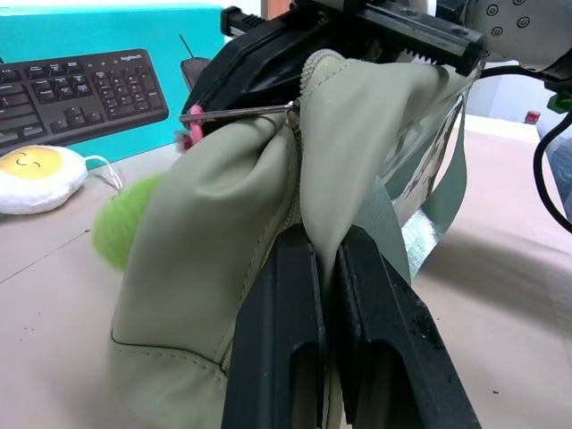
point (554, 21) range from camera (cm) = 18.3
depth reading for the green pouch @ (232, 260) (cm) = 10.0
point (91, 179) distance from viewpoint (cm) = 38.0
